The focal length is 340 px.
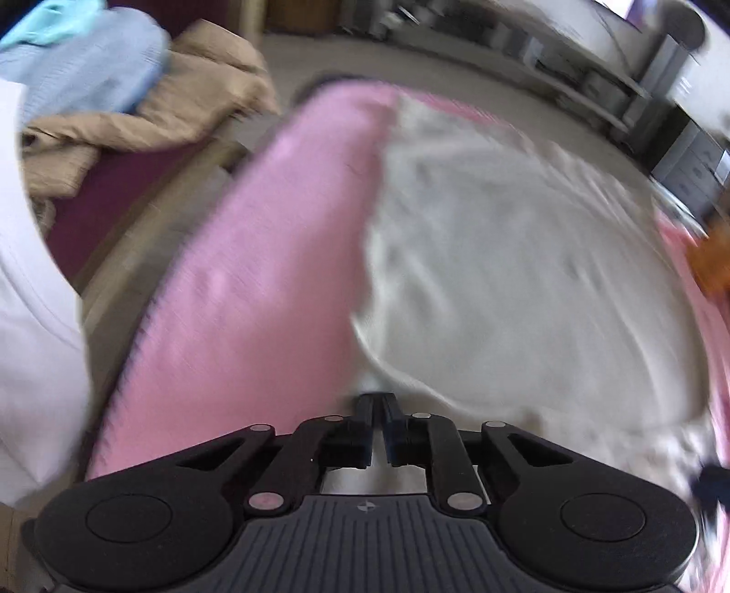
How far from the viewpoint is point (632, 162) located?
1491 millimetres

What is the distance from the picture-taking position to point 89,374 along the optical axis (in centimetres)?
12.4

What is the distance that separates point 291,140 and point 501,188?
197 mm

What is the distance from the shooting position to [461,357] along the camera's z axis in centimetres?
18.1

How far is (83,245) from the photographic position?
13.8 cm

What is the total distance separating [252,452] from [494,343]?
0.511ft

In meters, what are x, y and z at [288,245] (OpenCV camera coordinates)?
(-0.050, -0.047, 0.205)

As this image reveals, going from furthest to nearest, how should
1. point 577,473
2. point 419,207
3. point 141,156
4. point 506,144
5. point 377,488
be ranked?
1. point 506,144
2. point 419,207
3. point 141,156
4. point 377,488
5. point 577,473

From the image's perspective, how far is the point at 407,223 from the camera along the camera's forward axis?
0.233 meters

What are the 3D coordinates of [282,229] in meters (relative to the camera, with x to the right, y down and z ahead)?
(-0.056, -0.060, 0.211)

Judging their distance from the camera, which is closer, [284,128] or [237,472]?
[237,472]

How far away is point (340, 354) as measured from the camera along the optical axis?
0.574 ft

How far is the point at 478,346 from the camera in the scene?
0.188 metres

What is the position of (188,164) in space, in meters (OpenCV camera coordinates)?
(-0.136, -0.118, 0.209)

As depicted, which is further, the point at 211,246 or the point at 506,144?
the point at 506,144

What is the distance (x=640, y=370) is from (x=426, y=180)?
0.246 meters

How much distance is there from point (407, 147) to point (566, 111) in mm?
2156

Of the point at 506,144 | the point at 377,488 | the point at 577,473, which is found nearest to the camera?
the point at 577,473

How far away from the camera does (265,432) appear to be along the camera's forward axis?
8.9 cm

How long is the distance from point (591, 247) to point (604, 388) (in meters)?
0.156

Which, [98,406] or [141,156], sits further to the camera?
[141,156]

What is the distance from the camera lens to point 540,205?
28.8cm

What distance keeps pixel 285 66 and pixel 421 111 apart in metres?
1.314
